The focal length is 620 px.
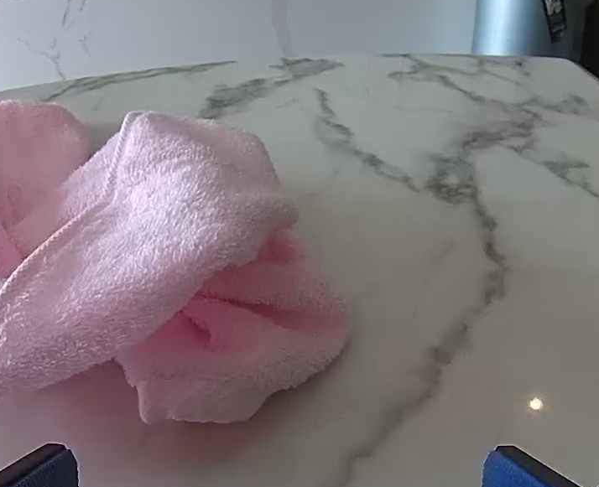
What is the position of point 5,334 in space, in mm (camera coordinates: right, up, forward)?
(-78, -23, 153)

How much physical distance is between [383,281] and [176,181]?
4.47 inches

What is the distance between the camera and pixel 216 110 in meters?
0.43

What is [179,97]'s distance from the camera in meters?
0.45

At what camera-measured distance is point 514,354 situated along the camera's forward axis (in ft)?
0.79

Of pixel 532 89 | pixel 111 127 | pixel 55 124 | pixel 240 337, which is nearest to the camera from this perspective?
pixel 240 337

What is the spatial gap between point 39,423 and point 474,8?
1.46m

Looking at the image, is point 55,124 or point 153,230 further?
point 55,124

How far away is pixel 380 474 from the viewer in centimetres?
19.7

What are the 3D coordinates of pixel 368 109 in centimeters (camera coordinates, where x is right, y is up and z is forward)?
(4.8, 9.4, 43.1)

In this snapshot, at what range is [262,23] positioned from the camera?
140.0cm

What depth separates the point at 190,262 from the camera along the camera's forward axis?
17.2 cm

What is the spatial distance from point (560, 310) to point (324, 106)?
0.771 feet

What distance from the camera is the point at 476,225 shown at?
31.5 cm

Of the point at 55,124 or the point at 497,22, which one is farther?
the point at 497,22

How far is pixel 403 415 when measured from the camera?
21.7 centimetres

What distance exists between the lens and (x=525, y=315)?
0.26 meters

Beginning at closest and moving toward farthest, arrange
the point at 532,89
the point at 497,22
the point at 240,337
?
the point at 240,337 < the point at 532,89 < the point at 497,22

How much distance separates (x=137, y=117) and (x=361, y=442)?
15.3 centimetres

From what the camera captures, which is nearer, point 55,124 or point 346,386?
point 346,386

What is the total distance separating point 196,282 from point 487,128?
296 mm

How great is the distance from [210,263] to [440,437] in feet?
0.34

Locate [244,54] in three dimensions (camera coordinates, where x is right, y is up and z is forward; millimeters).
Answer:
(-126, 445, 1433)
